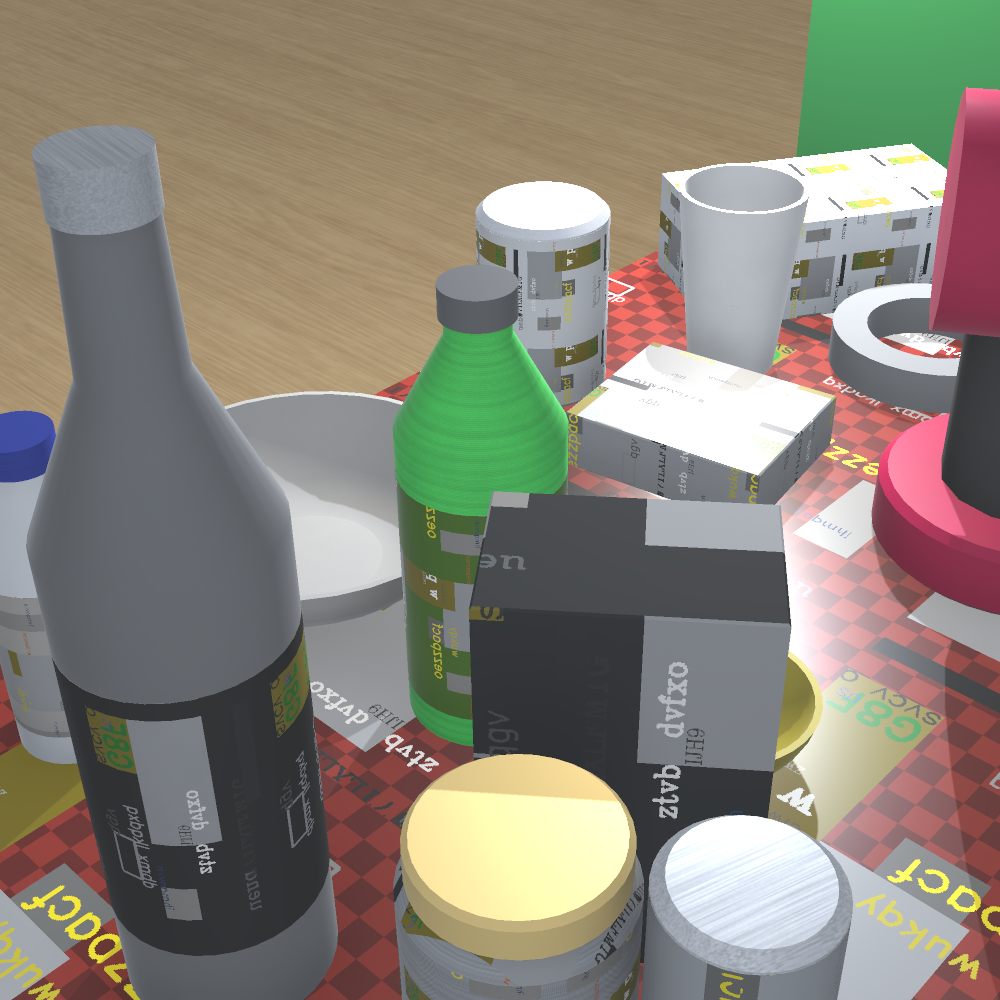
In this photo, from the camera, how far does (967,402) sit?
684 mm

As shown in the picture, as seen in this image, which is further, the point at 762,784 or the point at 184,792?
the point at 762,784

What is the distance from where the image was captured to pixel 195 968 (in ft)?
1.606

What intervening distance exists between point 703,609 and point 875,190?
1.867 feet

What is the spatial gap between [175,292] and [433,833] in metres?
0.161

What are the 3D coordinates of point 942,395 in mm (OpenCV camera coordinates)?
(248, -58, 831)

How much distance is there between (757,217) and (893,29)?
0.316m

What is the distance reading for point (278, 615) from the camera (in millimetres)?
434

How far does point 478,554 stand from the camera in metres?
0.565

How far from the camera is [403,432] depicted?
559 millimetres

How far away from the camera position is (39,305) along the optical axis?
8.937 feet

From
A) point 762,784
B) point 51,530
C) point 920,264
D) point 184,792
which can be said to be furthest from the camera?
point 920,264

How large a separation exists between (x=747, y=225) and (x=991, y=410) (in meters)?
0.194

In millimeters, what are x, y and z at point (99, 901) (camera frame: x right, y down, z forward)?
(-150, 150, 556)

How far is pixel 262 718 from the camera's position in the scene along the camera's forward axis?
44.3 cm

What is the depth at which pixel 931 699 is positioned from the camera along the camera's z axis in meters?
0.642

